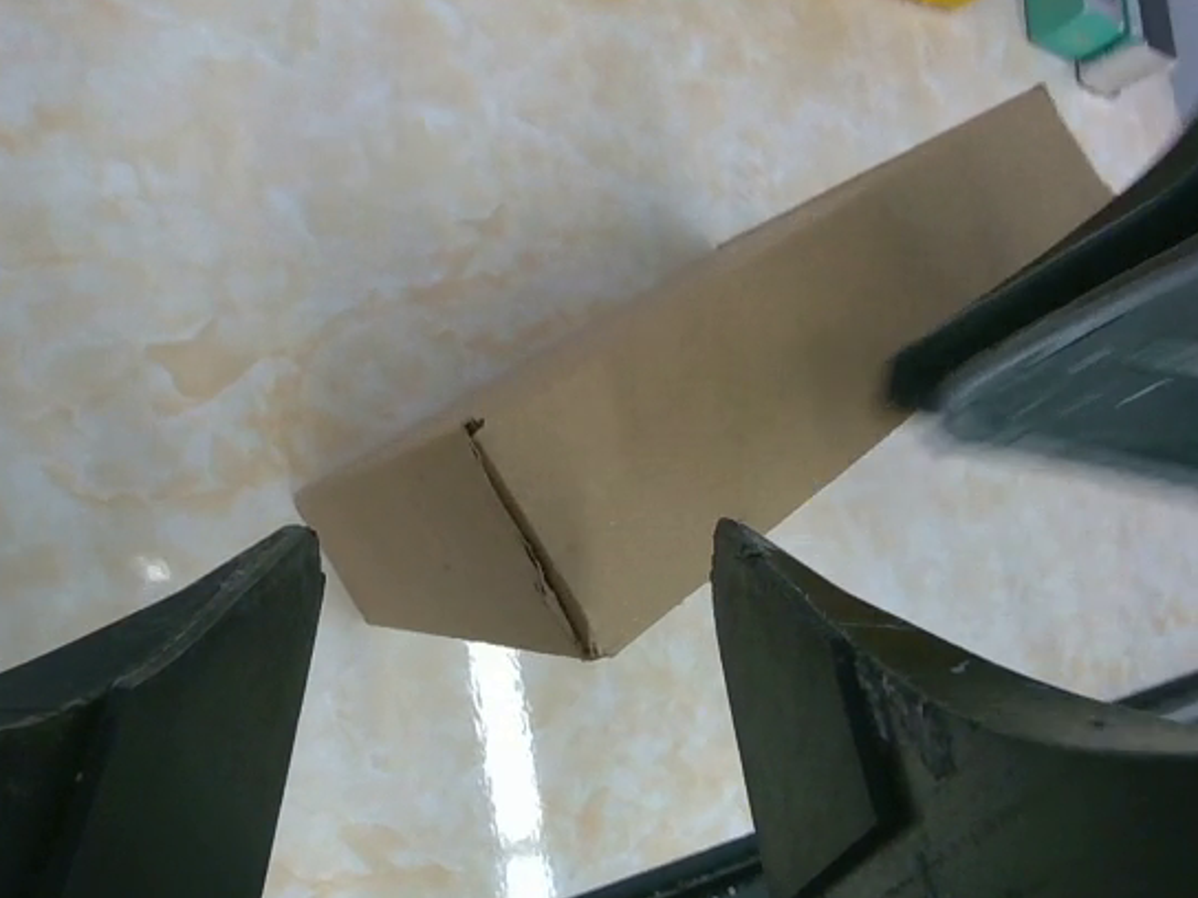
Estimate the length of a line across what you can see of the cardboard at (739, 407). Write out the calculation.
Actual span ≈ 31.1 cm
Opposite edges: (370, 622), (1109, 193)
Span in pixels = sqrt((1109 - 370)^2 + (622 - 193)^2) = 854 px
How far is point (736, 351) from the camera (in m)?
0.220
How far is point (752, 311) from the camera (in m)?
0.224
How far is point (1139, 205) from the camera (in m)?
0.173
